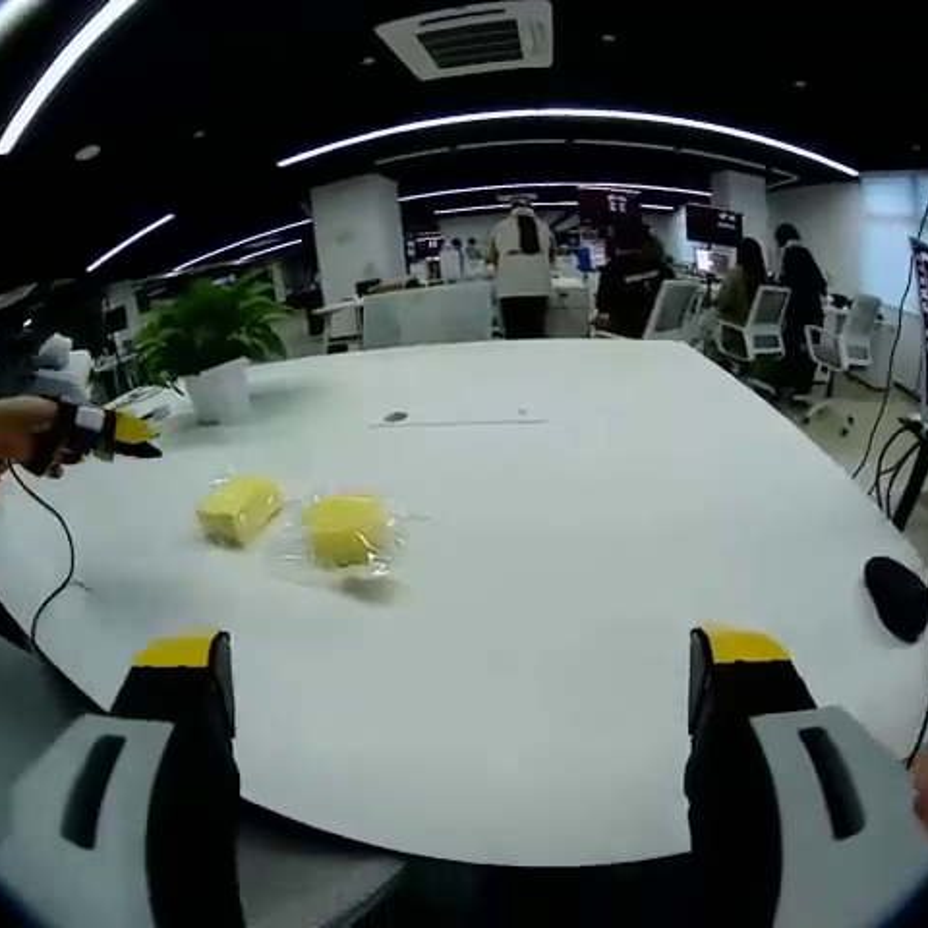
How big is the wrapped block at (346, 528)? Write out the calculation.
True span ≈ 6.9 cm
Endpoints: (346, 495), (346, 567)
Apparent span = 567 - 495 = 72 px
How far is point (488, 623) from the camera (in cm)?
28.7
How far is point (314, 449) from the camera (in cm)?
60.0
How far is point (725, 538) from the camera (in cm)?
32.4
